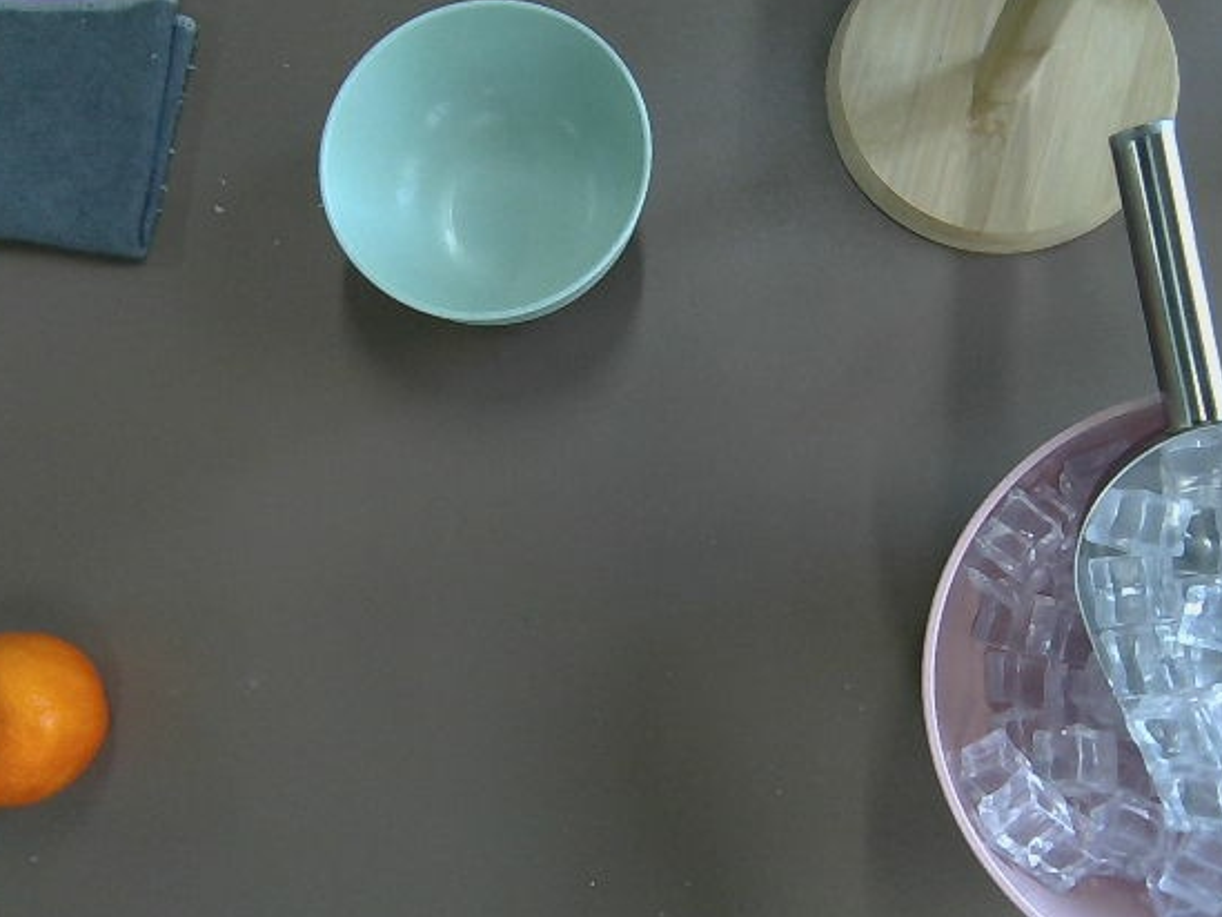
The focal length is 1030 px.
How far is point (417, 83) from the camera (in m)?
0.437
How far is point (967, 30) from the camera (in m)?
0.450
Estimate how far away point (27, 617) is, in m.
0.463
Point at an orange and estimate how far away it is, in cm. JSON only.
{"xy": [18, 695], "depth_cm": 40.9}
